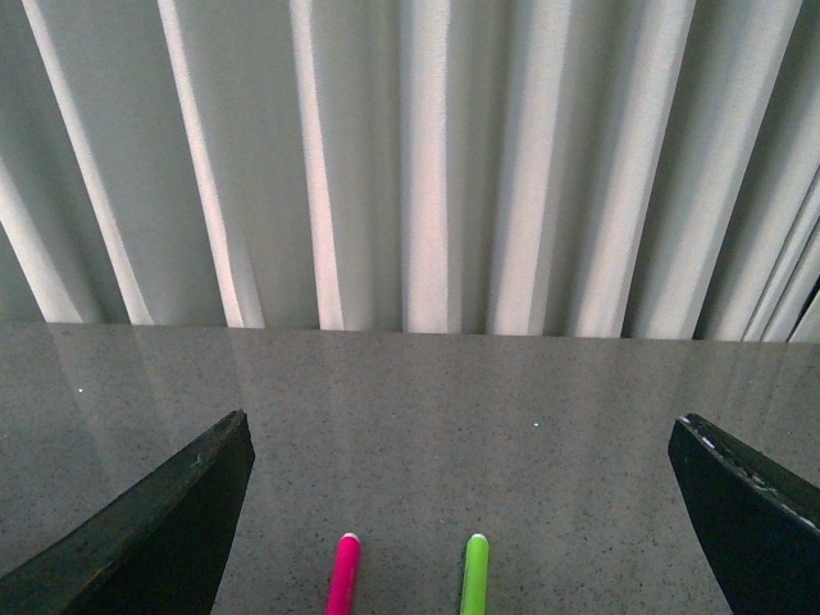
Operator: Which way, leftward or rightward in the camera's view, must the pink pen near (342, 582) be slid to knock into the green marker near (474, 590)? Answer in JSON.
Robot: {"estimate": "rightward"}
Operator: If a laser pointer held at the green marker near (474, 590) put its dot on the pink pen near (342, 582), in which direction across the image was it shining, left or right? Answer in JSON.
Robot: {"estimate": "left"}
